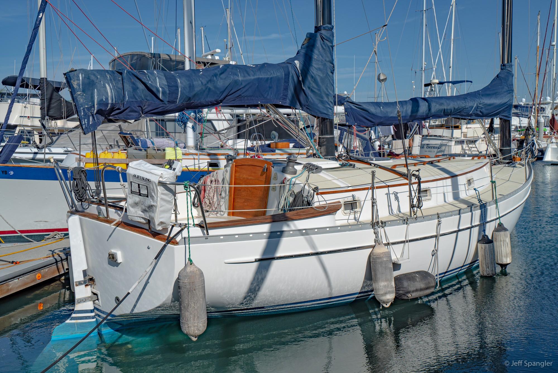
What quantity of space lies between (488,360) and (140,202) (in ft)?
14.5

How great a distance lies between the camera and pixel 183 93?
17.6 ft

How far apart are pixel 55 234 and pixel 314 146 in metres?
6.42

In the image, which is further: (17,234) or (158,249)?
(17,234)

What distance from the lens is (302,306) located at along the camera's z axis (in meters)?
5.93

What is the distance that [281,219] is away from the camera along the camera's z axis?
536cm

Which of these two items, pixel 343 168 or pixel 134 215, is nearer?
pixel 134 215

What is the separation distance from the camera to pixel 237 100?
589 centimetres

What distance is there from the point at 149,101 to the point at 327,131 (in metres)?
3.14

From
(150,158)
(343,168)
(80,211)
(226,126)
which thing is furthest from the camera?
(226,126)

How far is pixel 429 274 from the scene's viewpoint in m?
6.35

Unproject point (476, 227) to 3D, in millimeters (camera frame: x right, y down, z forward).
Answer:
(3275, 681, 7137)

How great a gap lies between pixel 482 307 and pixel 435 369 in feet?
6.46

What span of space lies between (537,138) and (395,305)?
1353 inches

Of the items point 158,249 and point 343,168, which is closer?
point 158,249

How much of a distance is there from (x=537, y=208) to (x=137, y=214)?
42.6 feet

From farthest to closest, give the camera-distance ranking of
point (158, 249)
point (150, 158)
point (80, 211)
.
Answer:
point (150, 158) > point (80, 211) > point (158, 249)

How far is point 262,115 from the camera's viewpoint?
31.9ft

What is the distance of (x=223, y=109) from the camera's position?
1783cm

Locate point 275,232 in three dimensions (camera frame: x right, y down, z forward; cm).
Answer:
(-5, 56, 526)

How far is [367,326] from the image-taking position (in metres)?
5.91

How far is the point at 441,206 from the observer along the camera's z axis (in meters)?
7.12

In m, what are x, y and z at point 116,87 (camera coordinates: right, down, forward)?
(-1.86, -1.14, 4.94)
